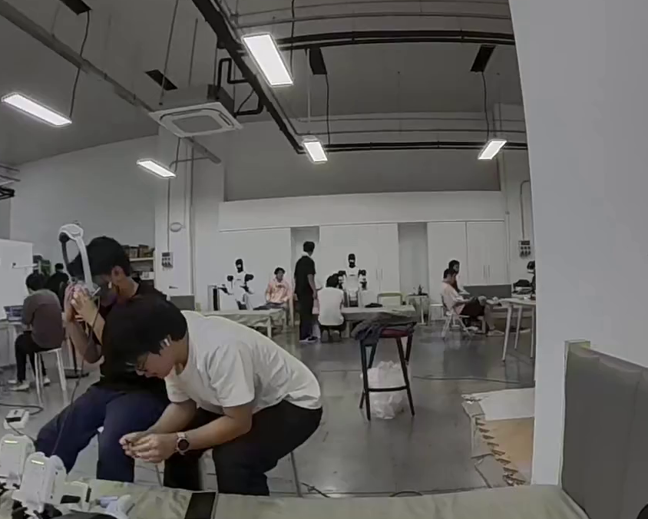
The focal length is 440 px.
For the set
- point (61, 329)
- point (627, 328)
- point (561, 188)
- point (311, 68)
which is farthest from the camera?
point (311, 68)

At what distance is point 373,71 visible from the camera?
8.290 m

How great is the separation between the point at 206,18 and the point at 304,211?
5.170m

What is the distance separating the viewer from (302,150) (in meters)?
8.595

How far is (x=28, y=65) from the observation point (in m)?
6.382

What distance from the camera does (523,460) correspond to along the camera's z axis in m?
1.990

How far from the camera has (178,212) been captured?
920.2 cm

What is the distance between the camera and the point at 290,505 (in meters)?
0.967

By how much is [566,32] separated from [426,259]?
24.890ft

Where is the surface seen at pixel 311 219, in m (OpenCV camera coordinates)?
(-0.260, -0.805, 8.724)

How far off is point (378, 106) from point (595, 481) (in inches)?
374.44

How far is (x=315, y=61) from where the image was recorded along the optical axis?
7.856 meters

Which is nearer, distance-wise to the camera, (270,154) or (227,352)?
(227,352)

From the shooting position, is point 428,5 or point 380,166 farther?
point 380,166

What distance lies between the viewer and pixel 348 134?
916.0 cm

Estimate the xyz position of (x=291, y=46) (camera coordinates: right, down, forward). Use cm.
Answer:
(-41.9, -240.7, 461.0)

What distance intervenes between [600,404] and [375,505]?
0.580 m

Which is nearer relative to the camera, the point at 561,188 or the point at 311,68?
the point at 561,188

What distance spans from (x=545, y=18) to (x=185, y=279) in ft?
28.765

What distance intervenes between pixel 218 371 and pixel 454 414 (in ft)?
7.625

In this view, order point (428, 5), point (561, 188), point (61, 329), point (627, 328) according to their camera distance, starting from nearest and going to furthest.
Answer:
1. point (627, 328)
2. point (561, 188)
3. point (61, 329)
4. point (428, 5)

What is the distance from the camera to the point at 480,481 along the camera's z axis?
6.024 ft

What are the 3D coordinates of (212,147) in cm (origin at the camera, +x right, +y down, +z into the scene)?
(-244.9, -242.6, 919.4)
